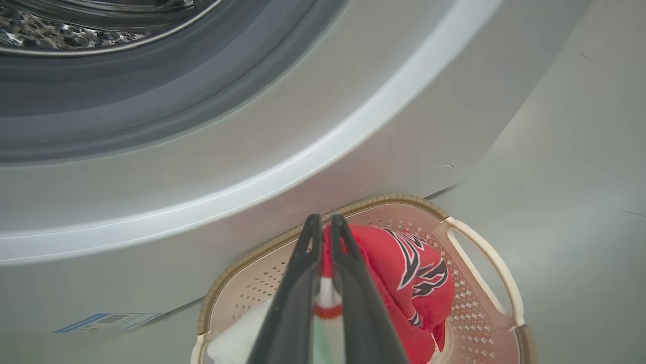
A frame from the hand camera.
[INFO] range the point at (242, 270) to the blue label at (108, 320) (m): 0.19
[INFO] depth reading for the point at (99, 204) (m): 0.16
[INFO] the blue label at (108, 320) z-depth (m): 0.29
